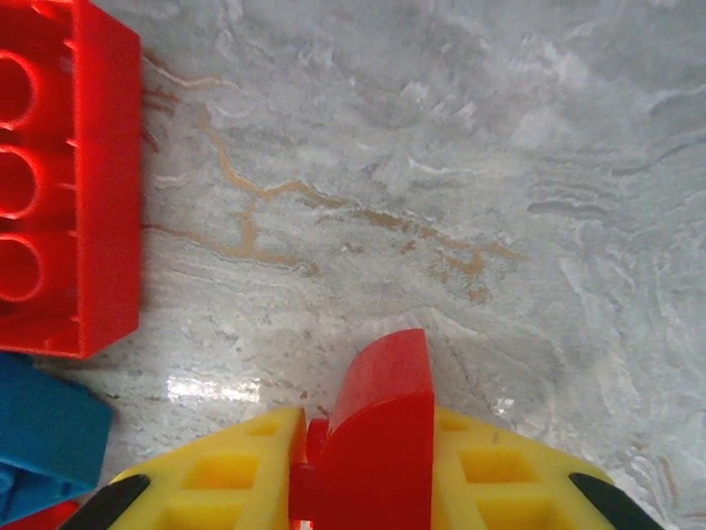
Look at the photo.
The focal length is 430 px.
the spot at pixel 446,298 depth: 9.8 cm
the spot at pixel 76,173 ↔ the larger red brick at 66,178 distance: 0.9 cm
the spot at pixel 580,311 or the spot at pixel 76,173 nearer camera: The spot at pixel 76,173
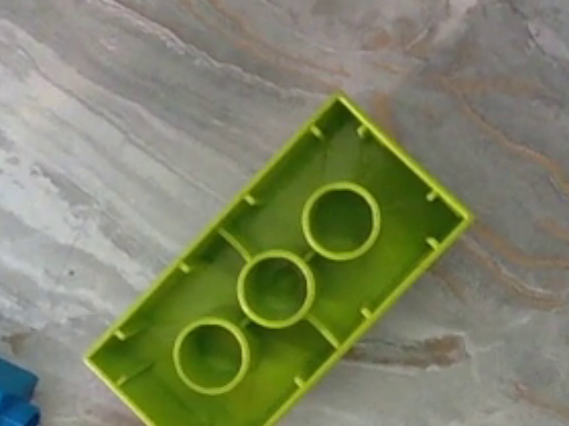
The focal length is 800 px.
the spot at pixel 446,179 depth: 15.3 cm
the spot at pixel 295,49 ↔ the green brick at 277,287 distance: 4.9 cm
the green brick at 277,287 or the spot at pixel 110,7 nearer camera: The green brick at 277,287
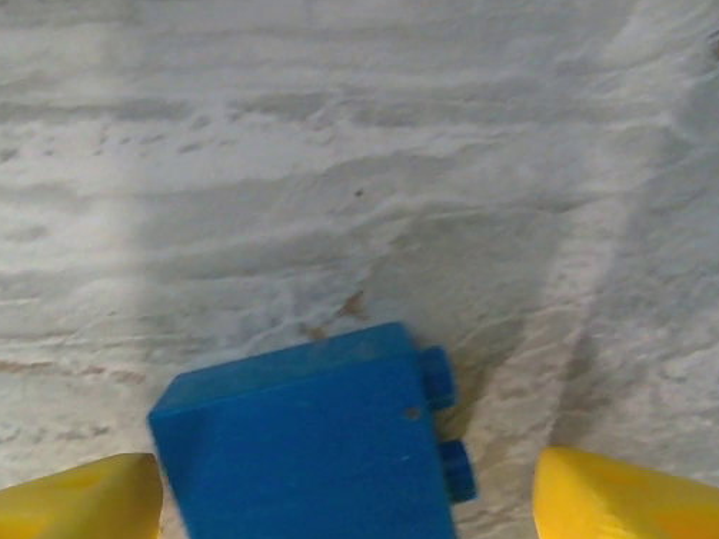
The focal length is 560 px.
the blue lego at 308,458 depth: 7.8 cm
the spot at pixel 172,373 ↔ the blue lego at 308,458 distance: 2.8 cm
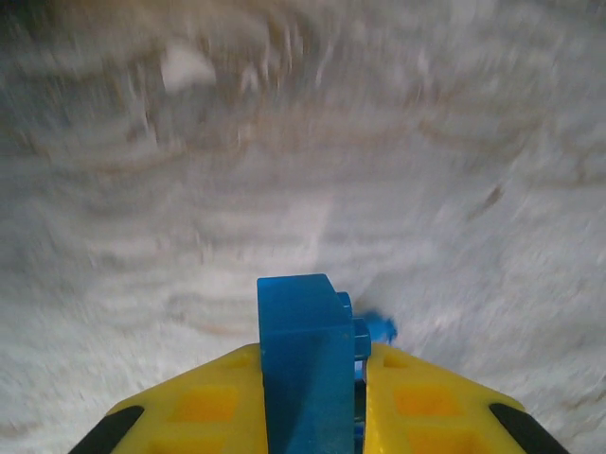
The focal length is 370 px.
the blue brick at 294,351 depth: 7.6 cm
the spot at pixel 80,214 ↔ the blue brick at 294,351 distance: 12.3 cm
